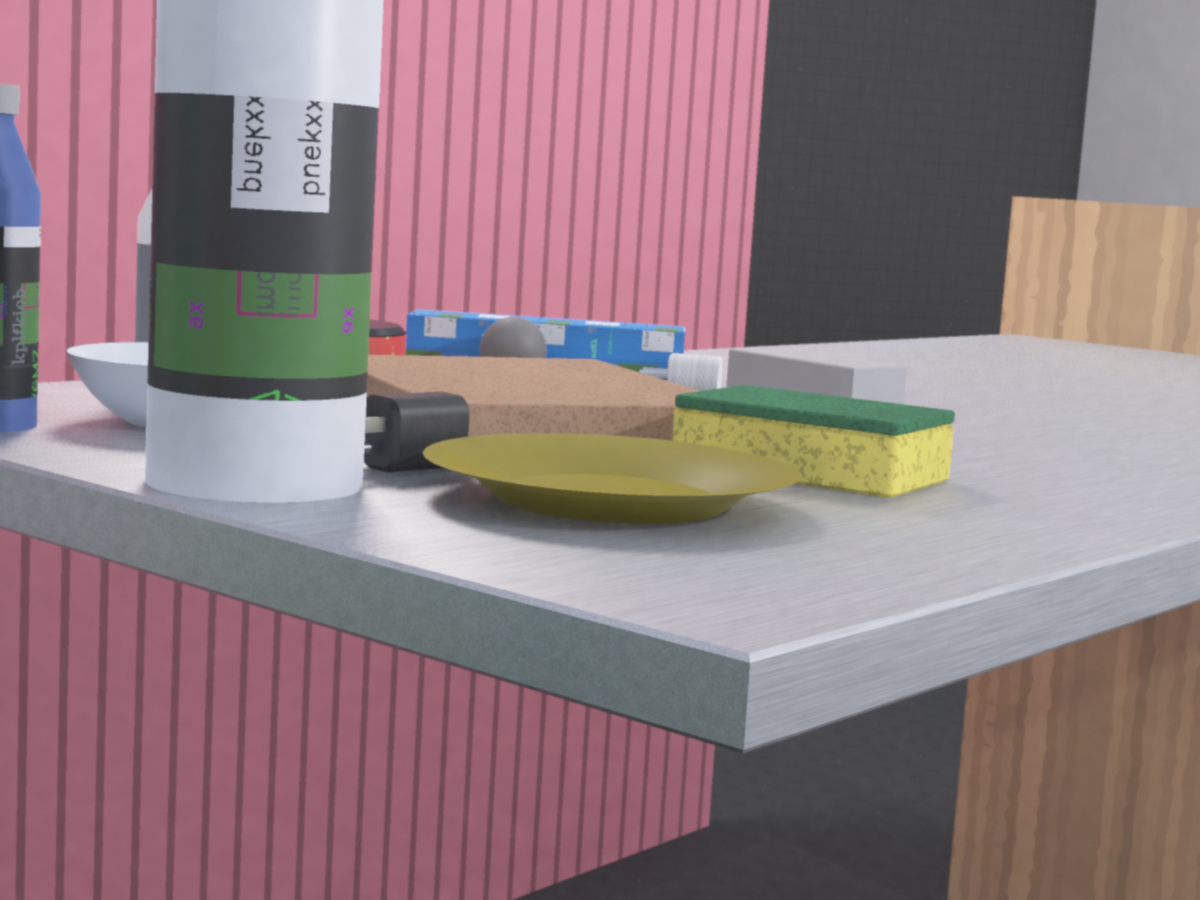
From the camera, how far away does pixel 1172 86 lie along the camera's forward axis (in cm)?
419.7

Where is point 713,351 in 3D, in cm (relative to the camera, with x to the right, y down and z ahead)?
(9.2, -8.0, 149.0)

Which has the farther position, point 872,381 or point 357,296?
point 872,381

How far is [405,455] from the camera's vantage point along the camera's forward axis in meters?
0.801

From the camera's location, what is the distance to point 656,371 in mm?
1160

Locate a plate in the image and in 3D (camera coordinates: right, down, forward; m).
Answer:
(611,474), at (0.005, 0.011, 0.811)

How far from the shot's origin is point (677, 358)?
1.157m

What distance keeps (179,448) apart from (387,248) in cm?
99.4

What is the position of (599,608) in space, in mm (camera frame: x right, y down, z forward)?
(0, 49, 575)

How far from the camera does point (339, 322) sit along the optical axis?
72.4 centimetres

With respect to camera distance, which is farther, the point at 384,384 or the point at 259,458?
the point at 384,384

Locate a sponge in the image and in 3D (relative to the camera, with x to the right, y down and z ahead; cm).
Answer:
[824, 436], at (10.1, -0.6, 83.1)

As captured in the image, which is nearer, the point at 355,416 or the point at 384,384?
the point at 355,416

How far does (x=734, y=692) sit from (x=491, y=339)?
0.644 metres

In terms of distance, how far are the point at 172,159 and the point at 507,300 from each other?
3.682 ft

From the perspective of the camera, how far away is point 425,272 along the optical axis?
1.737m

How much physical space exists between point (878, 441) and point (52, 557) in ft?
2.830

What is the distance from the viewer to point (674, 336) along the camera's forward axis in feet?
3.897

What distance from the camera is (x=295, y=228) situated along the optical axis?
2.313 feet
